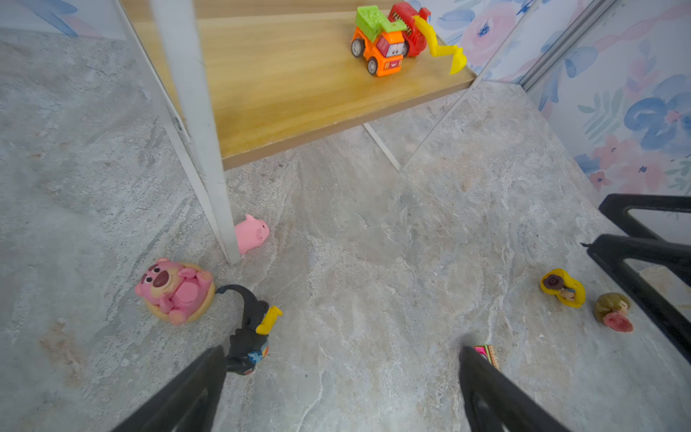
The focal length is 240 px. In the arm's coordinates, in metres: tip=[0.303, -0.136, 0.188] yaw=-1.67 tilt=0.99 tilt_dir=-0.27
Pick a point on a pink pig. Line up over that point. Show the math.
Pink pig: pixel (252, 231)
Going straight down, the gripper lands at: (294, 363)
Error right in the image ≈ -0.058 m
Error up in the image ≈ 0.119 m
Image right, in the arm's axes = (cos(yaw), sin(yaw)) = (cos(-1.67), sin(-1.67)) = (-0.099, -0.995)
Image up, in the arm's axes = (-sin(yaw), cos(yaw)) = (0.995, -0.099)
Move = error right × image right + error up × image up = -0.058 × (-0.099, -0.995) + 0.119 × (0.995, -0.099) = (0.124, 0.046) m
Goal = tip + move = (0.303, -0.136) + (0.124, 0.046) = (0.427, -0.090) m
Distance to move = √(0.124² + 0.046²) = 0.132 m
Already lined up (within 0.02 m)? 0.132 ≥ 0.02, so no
